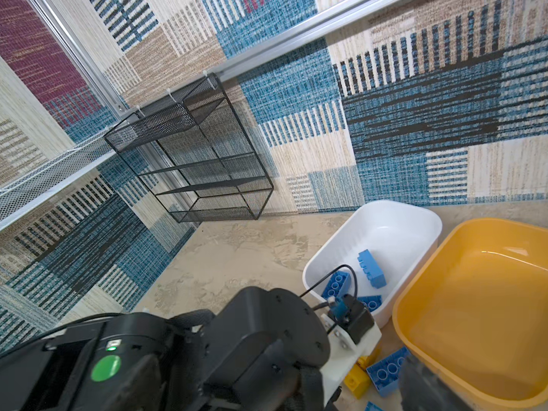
Input: Determine how far the end effector tips are from the blue lego at (366,260). Answer in m.
Output: 0.416 metres in a straight line.
Input: Determine how far the end effector tips are from the yellow-orange tub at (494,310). Answer in m.
Output: 0.414 metres in a straight line.
Input: Determine how far the end effector tips are from the blue brick at (382,372). Answer in m.
Output: 0.323 metres in a straight line.
